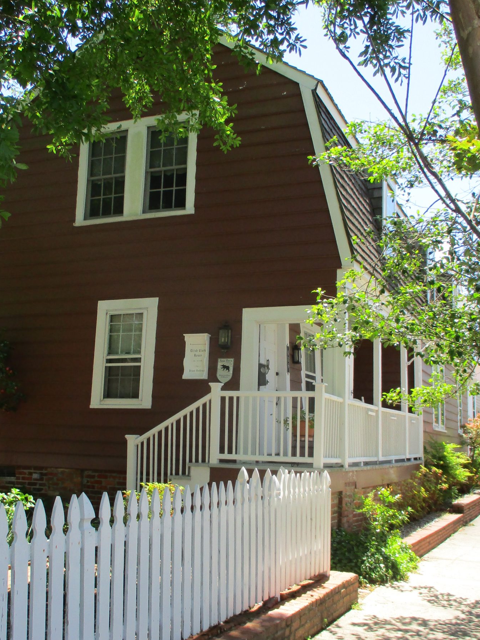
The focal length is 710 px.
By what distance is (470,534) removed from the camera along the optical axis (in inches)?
486

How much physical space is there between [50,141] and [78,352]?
385cm

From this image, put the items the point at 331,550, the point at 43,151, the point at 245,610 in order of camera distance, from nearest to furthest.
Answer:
the point at 245,610, the point at 331,550, the point at 43,151

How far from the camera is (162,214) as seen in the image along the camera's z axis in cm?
1169

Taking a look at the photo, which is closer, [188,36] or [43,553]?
[43,553]

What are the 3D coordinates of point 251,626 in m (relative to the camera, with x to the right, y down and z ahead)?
(0.08, 2.21, 5.05)

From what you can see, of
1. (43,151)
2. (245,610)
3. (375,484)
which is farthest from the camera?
(43,151)

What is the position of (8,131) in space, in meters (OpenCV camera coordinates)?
(-1.79, -1.45, 5.55)

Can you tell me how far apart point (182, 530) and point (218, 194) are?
7537mm

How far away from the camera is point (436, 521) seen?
40.1 feet

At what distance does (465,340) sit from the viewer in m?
6.42

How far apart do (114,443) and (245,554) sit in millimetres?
6209

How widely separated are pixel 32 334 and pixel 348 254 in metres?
5.69

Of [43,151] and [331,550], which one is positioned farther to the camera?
[43,151]

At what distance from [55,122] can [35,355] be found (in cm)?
582

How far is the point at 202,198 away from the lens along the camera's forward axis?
11.5 meters

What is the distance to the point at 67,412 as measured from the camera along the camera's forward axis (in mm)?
11759

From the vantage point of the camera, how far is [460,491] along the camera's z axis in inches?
668

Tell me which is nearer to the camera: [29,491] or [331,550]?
[331,550]

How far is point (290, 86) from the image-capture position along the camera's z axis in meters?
11.0

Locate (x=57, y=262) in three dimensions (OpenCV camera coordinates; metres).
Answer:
(-3.16, -0.98, 12.37)

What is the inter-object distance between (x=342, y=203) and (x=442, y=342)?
445 centimetres

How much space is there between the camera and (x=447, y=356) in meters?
6.65
